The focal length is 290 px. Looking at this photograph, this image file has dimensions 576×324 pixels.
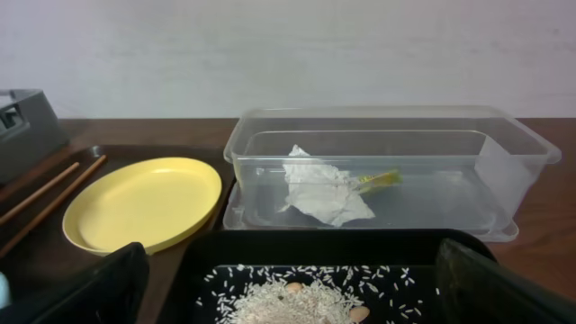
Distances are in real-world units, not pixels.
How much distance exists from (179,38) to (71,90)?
284 mm

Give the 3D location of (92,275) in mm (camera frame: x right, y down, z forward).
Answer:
(-50, 30, 75)

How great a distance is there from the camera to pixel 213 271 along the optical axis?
285 mm

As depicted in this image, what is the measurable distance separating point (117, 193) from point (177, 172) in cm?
8.3

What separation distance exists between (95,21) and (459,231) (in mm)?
680

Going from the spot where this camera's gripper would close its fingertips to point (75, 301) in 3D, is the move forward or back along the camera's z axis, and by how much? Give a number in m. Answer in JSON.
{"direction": "back", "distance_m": 0.026}

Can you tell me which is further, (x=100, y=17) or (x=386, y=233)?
(x=100, y=17)

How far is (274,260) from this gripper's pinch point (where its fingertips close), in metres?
0.205

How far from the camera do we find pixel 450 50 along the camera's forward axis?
51.5 centimetres

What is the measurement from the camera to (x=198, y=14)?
1.735 ft

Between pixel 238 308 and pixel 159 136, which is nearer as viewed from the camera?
pixel 238 308

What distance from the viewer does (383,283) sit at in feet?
0.873

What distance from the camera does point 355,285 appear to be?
265 millimetres

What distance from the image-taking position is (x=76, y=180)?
16.76 inches

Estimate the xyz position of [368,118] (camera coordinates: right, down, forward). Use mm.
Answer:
(108, -55, 377)

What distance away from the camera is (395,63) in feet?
1.757

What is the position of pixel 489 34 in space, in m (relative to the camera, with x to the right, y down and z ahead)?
(0.351, -0.217, 0.497)

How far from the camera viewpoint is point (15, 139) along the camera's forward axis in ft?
1.534

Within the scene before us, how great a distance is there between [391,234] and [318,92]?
1.202ft

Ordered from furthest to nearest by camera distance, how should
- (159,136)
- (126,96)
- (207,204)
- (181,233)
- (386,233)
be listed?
(126,96), (159,136), (207,204), (181,233), (386,233)

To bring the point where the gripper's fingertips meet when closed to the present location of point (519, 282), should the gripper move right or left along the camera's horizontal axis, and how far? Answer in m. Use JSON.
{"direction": "right", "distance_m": 0.052}

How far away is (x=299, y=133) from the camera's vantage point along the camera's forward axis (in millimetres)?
385

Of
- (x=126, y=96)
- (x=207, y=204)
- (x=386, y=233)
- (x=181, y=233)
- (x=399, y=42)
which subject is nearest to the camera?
(x=386, y=233)

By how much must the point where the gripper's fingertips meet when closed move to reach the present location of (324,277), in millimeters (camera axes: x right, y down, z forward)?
(37, 75, 179)

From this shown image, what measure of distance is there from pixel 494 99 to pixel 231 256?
0.560 m

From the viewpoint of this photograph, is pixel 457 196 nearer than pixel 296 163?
No

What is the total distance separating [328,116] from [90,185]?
1.070 ft
